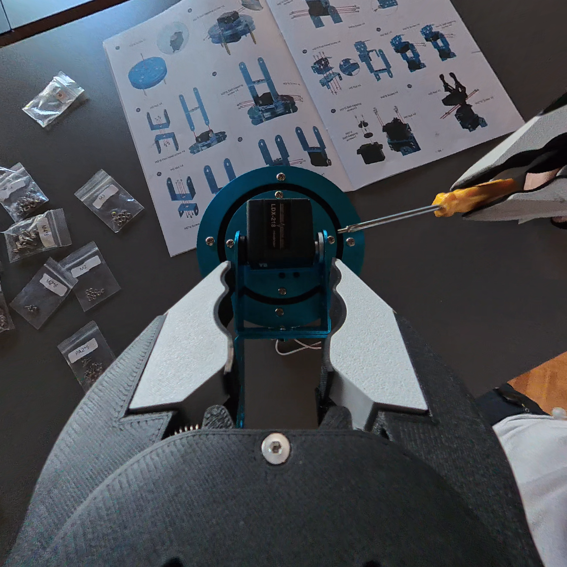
Input: Tell me the distance between the camera and the point at (333, 248).
(A) 4.8 in (B) 3.4 in (C) 6.7 in (D) 9.5 in
Output: (C) 6.7 in
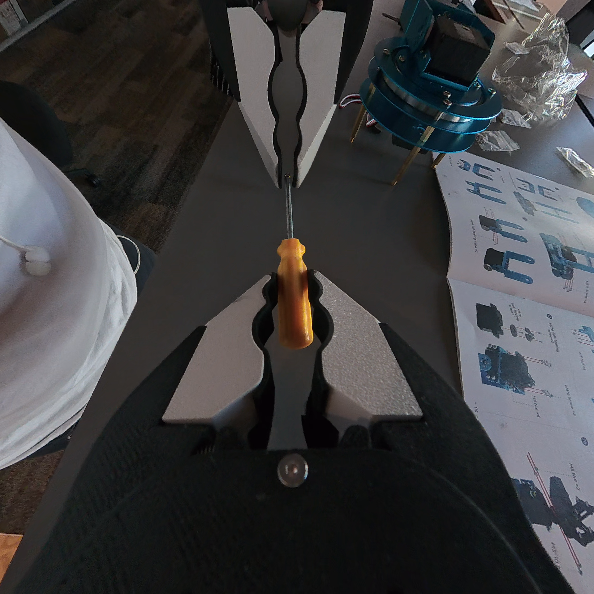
Input: Tell me the distance between the camera and the point at (475, 296).
(A) 15.3 in (B) 2.6 in (C) 4.7 in (D) 8.4 in
Output: (D) 8.4 in
